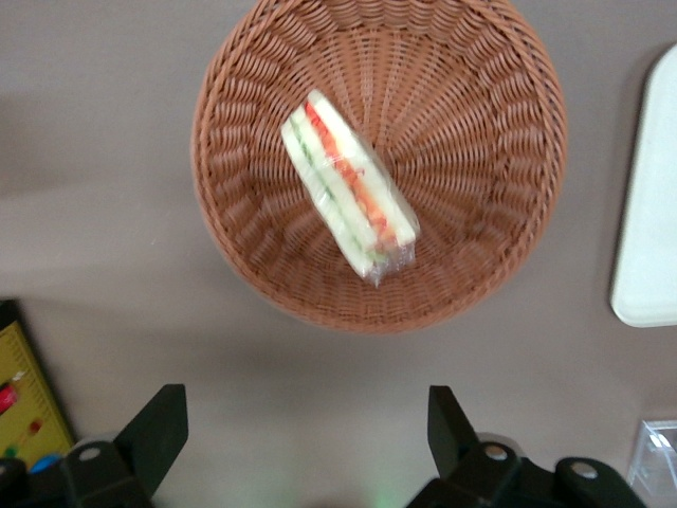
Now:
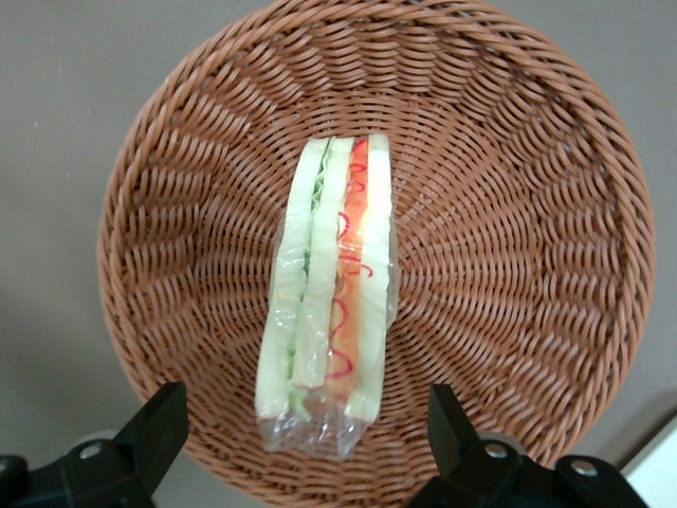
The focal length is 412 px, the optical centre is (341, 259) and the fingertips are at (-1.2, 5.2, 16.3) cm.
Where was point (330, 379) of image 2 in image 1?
[380, 236]
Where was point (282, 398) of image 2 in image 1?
[366, 261]
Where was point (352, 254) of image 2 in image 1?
[347, 170]
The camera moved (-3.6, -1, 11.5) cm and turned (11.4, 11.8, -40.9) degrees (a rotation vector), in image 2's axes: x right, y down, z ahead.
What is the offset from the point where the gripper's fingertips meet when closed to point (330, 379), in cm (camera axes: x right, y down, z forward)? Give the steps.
Same point in image 1: (380, 236)
Lens distortion: small
With the camera's turn undone = (380, 236) rotated by (-11.4, -11.8, 40.9) degrees = (279, 314)
Shift in y = 314 - 379 = -65 px
Pixels from centre = 314 - 259 = 55 px
Depth = (focal length × move down - pixels from centre × move ahead) / shift = (412 × (-1) - 55 × 11.5) / (-65) = (-412 - 632.5) / (-65) = -1044.5 / (-65) = 16.1 cm
Right of the camera = (x - centre x) × depth / focal length = (330 - 341) × 16.1 / 412 = -0.4 cm
Down from the camera = (y - centre y) × depth / focal length = (379 - 259) × 16.1 / 412 = 4.7 cm
Offset = (right, down, depth) - fingertips = (-0.4, 4.7, 16.1) - (-1.2, 5.2, 16.3) = (0.8, -0.5, -0.2) cm
Between the fingers? yes
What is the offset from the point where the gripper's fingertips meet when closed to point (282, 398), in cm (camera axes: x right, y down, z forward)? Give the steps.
Same point in image 1: (366, 261)
Lens distortion: small
With the camera's turn undone = (366, 261) rotated by (-11.4, -11.8, 40.9) degrees = (251, 325)
Shift in y = 325 - 398 = -73 px
Pixels from centre = 325 - 259 = 66 px
Depth = (focal length × move down - pixels from centre × move ahead) / shift = (412 × (-1) - 66 × 11.5) / (-73) = (-412 - 759) / (-73) = -1171 / (-73) = 16.0 cm
Right of the camera = (x - centre x) × depth / focal length = (282 - 341) × 16.0 / 412 = -2.3 cm
Down from the camera = (y - centre y) × depth / focal length = (398 - 259) × 16.0 / 412 = 5.4 cm
Offset = (right, down, depth) - fingertips = (-2.3, 5.4, 16.0) - (-1.2, 5.2, 16.3) = (-1.1, 0.2, -0.3) cm
Between the fingers? yes
